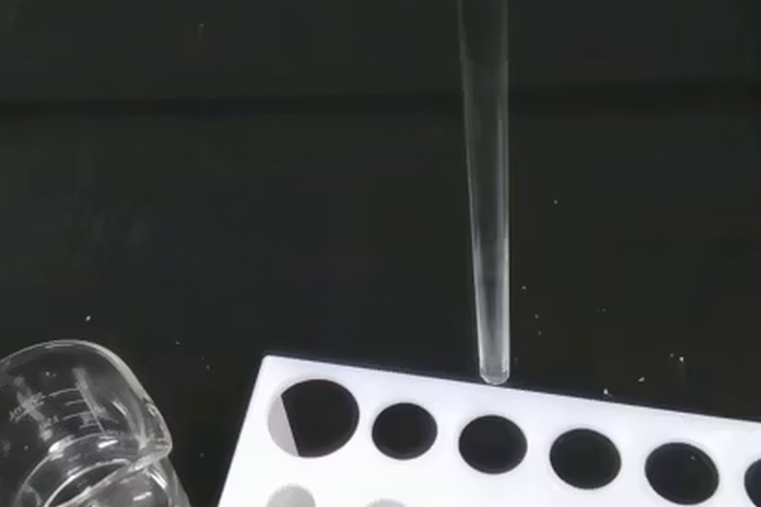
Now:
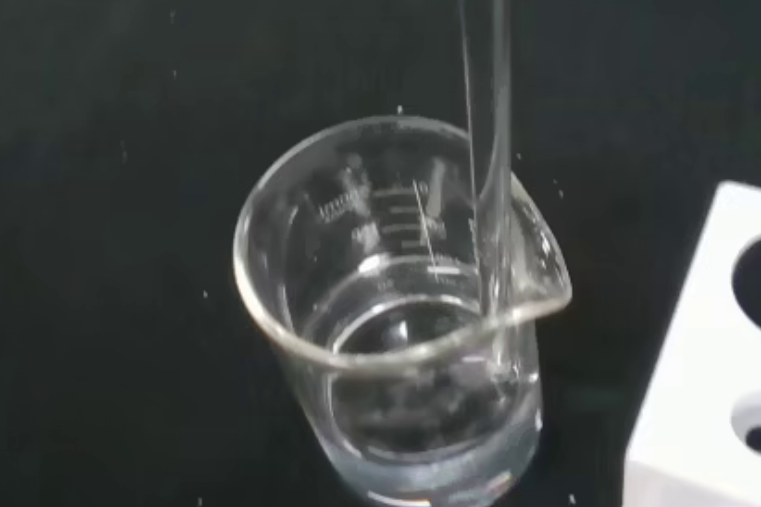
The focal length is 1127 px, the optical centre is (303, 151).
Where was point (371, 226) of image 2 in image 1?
[52, 419]
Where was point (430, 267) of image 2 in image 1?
[99, 441]
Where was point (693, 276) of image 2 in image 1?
[247, 420]
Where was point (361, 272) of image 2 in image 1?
[51, 455]
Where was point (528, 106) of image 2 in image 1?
[179, 303]
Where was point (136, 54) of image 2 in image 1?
out of view
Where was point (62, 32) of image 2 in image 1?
out of view
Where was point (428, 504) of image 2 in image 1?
out of view
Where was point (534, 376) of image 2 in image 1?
out of view
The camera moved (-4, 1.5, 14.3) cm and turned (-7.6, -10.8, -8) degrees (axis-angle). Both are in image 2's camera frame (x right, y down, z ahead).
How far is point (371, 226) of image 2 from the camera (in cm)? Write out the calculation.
In image 1: (52, 419)
Lens distortion: small
Corrected for the turn = (52, 419) rotated by (7.6, 10.8, 8) degrees = (248, 239)
Shift in x = 248 − 371 = -123 px
Pixels from centre = 248 − 303 = -55 px
Depth = (focal length × move right − pixels from centre × move ahead) ÷ shift = (1127 × (-4) − (-55) × 14.3) ÷ (-123) = (-4508 − (-786.5)) ÷ (-123) = -3721.5 ÷ (-123) = 30.3 cm
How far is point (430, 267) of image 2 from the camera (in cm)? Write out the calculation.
In image 1: (99, 441)
Lens distortion: small
Corrected for the turn = (99, 441) rotated by (7.6, 10.8, 8) degrees = (289, 267)
Shift in x = 289 − 430 = -141 px
Pixels from centre = 289 − 303 = -14 px
Depth = (focal length × move right − pixels from centre × move ahead) ÷ shift = (1127 × (-4) − (-14) × 14.3) ÷ (-141) = (-4508 − (-200.2)) ÷ (-141) = -4307.8 ÷ (-141) = 30.6 cm
